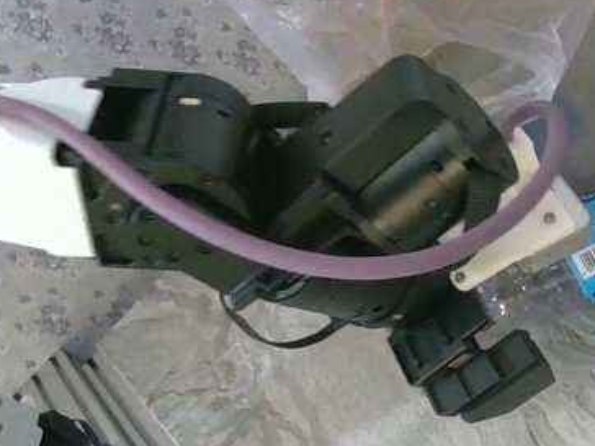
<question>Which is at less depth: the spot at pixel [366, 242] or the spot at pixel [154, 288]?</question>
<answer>the spot at pixel [366, 242]</answer>
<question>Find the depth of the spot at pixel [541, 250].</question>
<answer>333 mm</answer>
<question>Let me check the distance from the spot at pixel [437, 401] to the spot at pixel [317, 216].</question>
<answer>154 mm</answer>
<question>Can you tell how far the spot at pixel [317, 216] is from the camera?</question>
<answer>263 mm</answer>
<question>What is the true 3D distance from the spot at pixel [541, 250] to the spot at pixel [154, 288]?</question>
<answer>540 mm</answer>
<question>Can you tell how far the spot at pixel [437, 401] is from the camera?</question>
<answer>352 mm</answer>
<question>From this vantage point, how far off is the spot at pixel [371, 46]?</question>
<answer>346 mm</answer>
